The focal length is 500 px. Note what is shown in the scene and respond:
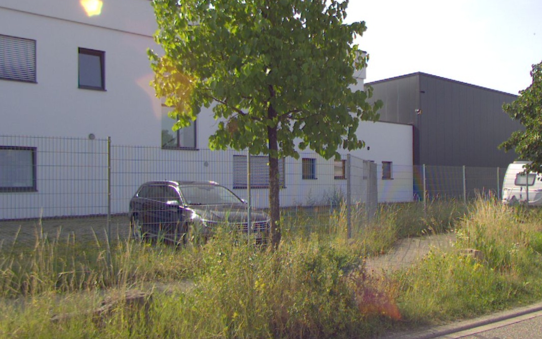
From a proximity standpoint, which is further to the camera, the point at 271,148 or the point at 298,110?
the point at 298,110

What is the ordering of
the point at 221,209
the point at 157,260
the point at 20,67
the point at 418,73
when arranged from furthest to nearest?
the point at 418,73
the point at 20,67
the point at 221,209
the point at 157,260

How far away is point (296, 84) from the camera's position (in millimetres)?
4958

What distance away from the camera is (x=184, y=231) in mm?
8772

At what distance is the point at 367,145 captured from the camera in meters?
30.8

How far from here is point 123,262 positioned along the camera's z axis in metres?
8.17

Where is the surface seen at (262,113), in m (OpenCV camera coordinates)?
(-0.09, -0.60, 5.61)

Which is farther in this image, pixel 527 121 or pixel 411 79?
pixel 411 79

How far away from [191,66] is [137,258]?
497 cm

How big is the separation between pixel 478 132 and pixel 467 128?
60.4 inches

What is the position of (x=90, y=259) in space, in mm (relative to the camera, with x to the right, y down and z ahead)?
(-2848, 1370, 7993)

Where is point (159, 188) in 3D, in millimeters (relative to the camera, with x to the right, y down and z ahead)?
(-1842, 307, 8382)

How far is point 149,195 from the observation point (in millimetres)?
8330

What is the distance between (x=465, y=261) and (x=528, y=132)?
9555 mm

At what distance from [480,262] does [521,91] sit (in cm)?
974

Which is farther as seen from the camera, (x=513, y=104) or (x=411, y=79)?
(x=411, y=79)

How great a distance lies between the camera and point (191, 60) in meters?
5.01

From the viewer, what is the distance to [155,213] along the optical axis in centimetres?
832

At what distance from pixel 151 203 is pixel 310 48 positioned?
169 inches

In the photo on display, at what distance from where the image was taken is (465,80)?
122 feet

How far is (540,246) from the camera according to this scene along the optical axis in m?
11.7

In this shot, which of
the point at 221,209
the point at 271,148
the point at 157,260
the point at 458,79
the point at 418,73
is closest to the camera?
the point at 271,148

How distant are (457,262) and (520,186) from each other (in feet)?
71.5
